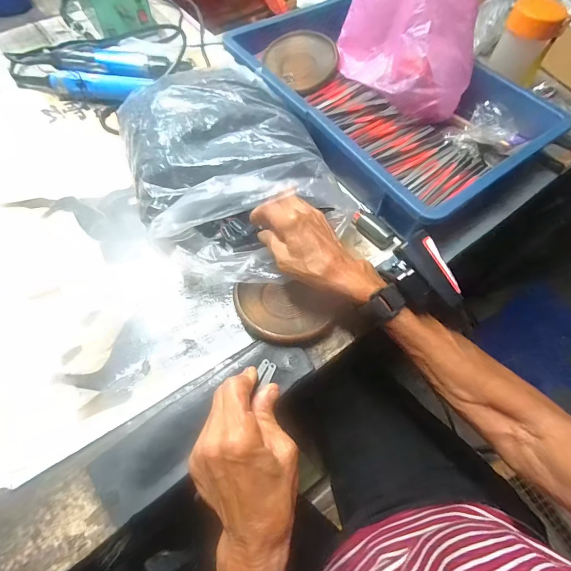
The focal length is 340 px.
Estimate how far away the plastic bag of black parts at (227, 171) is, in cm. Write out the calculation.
Opposite edges: (153, 82), (280, 281)
True size ≈ 28.9 cm
Size in pixels = √((280 - 153)² + (281 - 82)²) = 236 px
Distance from the camera = focal length × true size / size in pixels = 340 × 28.9 / 236 = 41.6 cm
